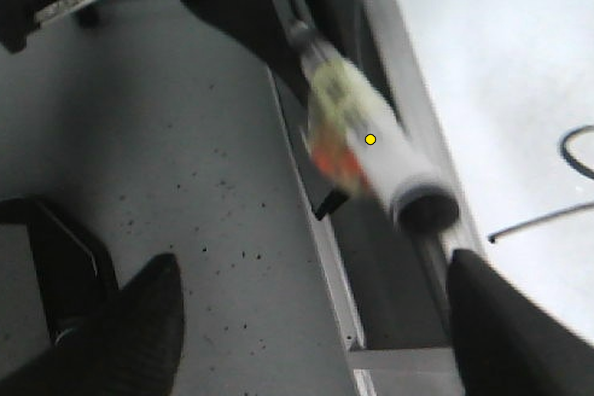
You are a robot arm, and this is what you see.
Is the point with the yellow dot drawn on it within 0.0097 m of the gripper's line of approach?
no

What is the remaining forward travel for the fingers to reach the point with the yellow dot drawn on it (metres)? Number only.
0.043

